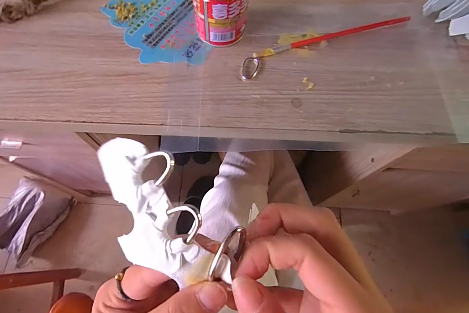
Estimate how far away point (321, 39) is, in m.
0.322
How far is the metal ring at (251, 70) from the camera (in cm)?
32.0
